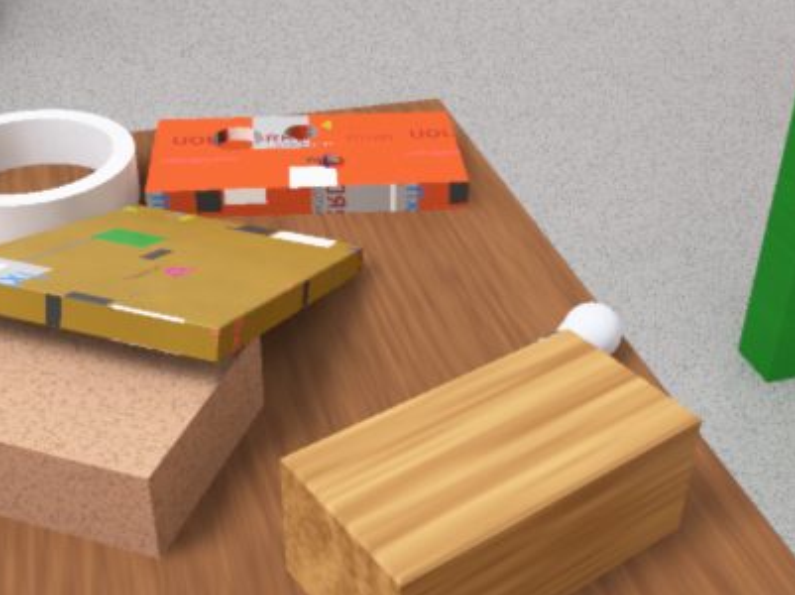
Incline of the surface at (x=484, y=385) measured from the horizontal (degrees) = 0°
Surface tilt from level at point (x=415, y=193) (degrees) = 89°
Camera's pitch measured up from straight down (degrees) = 56°
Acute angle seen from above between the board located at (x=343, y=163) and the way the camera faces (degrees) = 84°
